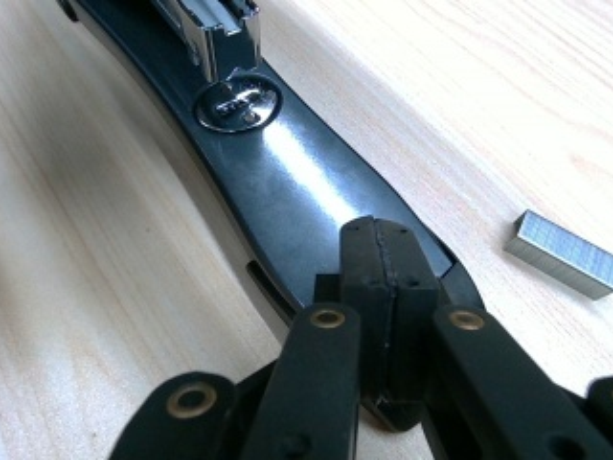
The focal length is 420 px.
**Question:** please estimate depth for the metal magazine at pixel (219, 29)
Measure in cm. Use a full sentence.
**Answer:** The camera depth at the metal magazine at pixel (219, 29) is 11.0 cm.

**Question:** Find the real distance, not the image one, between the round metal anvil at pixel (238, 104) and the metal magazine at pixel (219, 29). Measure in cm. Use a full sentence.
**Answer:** Going straight from the round metal anvil at pixel (238, 104) to the metal magazine at pixel (219, 29) covers 2.9 cm.

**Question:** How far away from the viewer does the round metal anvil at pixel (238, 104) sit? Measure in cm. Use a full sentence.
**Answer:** The round metal anvil at pixel (238, 104) is at a depth of 13.7 cm.

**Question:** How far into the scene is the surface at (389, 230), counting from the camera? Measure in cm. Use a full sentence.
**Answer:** The camera sees the surface at (389, 230) at a depth of 9.1 cm.

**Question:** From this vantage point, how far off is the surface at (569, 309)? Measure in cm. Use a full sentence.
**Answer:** In this image, the depth of the surface at (569, 309) is roughly 12.7 cm.

